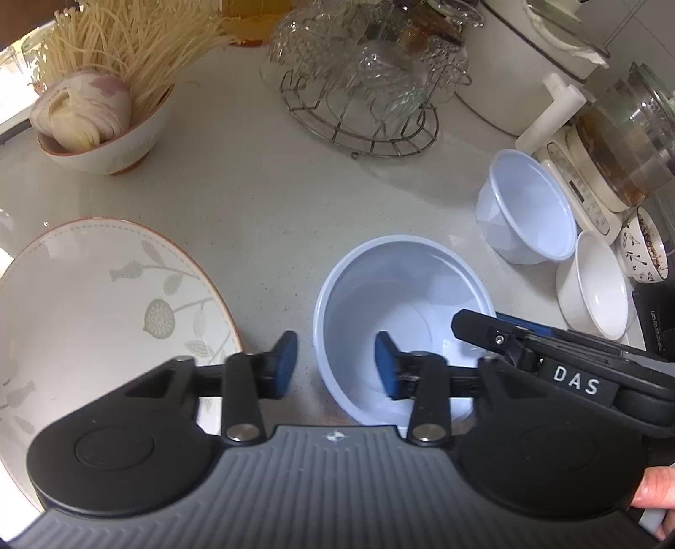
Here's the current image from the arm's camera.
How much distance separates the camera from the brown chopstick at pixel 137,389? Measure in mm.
not in the image
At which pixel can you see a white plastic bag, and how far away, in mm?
white plastic bag not visible
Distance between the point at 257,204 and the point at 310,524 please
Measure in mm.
215
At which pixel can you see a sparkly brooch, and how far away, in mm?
not found
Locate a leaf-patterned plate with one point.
106,296
